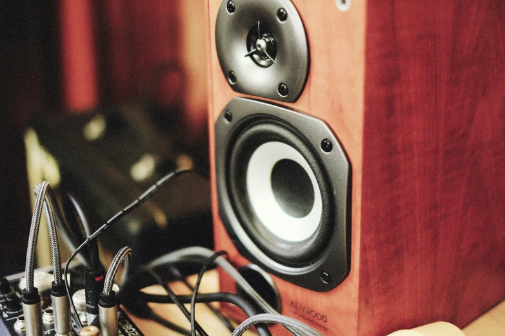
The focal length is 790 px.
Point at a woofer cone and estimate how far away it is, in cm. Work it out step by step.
Pixel: (280, 191)
Opposite edges: (251, 119), (308, 264)
Apparent size = sqrt((308 - 251)**2 + (264 - 119)**2) = 156 px
Real size ~ 11.8 cm
Depth = focal length * real size / apparent size = 790 * 11.8 / 156 = 59.8 cm
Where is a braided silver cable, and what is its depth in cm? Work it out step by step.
Pixel: (35, 233)
Opposite edges: (27, 290), (44, 181)
Apparent size = sqrt((44 - 27)**2 + (290 - 181)**2) = 110 px
Real size ~ 7.8 cm
Depth = focal length * real size / apparent size = 790 * 7.8 / 110 = 56.0 cm
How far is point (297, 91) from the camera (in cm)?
54.1
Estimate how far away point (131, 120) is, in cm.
76.0
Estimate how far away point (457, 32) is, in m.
0.546
